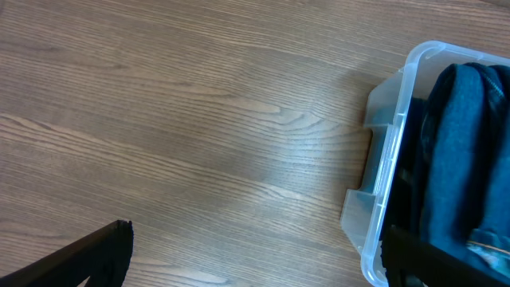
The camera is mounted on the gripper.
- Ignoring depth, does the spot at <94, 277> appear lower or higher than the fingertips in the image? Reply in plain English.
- In the image, the spot at <94, 277> appears lower than the fingertips.
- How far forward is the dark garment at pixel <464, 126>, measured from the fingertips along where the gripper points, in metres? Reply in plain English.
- Ignoring sideways offset, the dark garment at pixel <464, 126> is ahead of the fingertips along the approach axis by 0.177 m.
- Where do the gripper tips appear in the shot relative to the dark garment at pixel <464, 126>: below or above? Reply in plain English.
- In the shot, the gripper tips are below the dark garment at pixel <464, 126>.
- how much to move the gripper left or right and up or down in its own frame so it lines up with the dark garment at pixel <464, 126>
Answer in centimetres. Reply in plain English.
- Aligning the claw with the dark garment at pixel <464, 126> in the gripper frame takes 21.6 cm right and 2.8 cm down.
